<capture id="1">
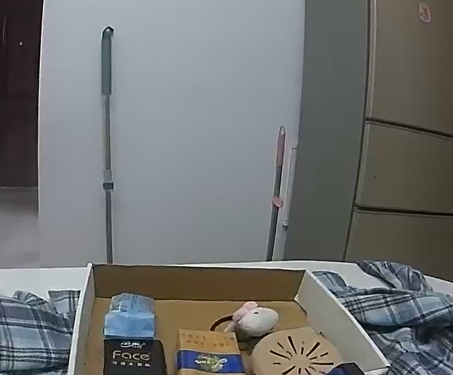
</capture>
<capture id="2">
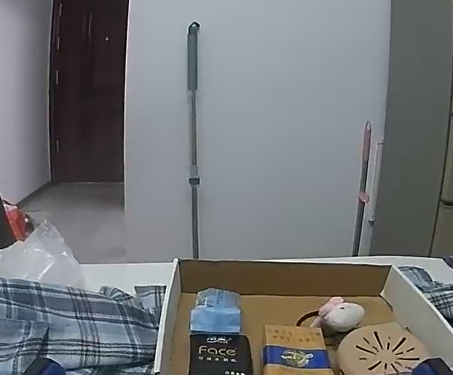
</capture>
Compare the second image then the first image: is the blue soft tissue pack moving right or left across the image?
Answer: left
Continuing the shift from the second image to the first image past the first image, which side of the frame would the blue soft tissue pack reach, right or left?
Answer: left
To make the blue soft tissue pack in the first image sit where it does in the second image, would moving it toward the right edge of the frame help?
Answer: yes
